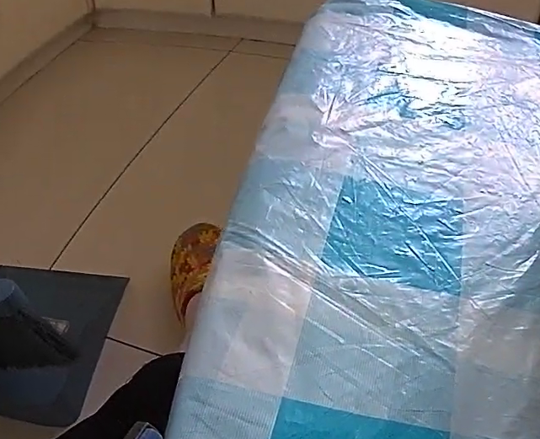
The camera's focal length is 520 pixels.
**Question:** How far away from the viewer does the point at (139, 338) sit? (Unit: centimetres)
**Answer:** 68.0

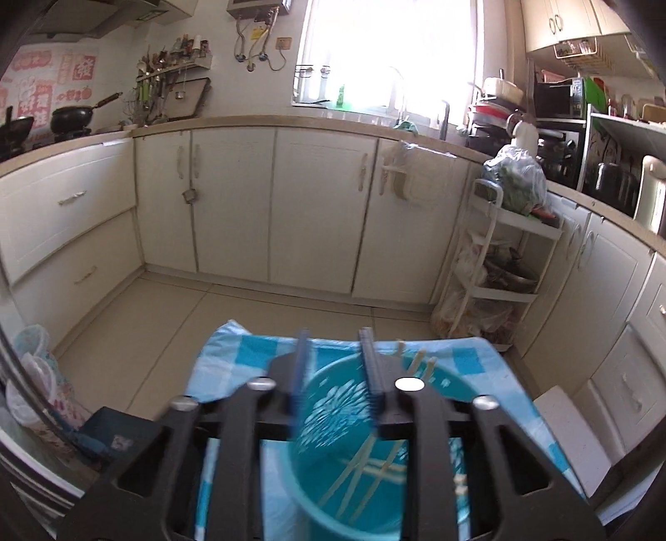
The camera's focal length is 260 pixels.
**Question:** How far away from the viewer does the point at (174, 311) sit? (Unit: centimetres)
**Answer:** 96.6

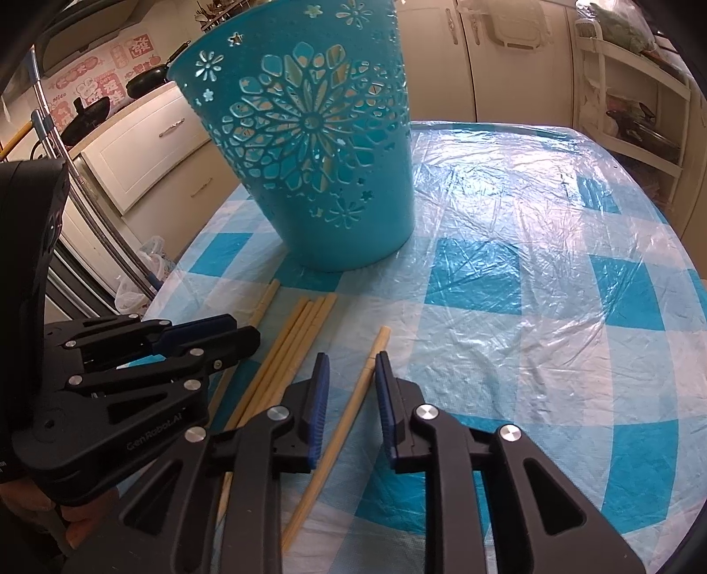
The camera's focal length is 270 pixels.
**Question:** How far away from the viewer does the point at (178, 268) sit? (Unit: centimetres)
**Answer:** 24.6

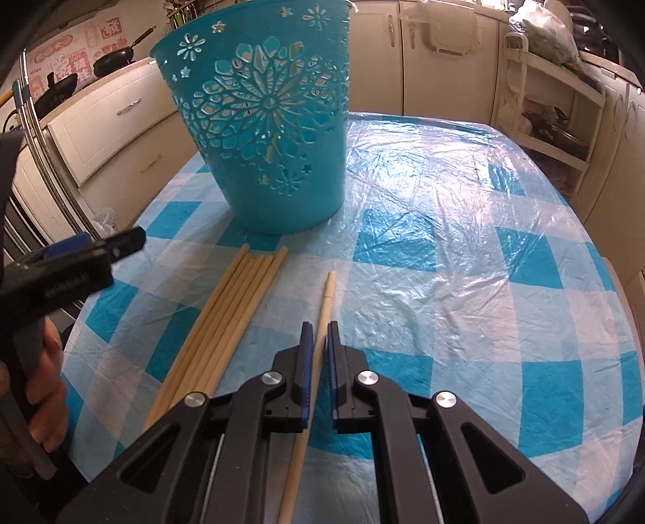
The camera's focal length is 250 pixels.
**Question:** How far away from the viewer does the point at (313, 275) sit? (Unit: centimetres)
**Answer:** 15.8

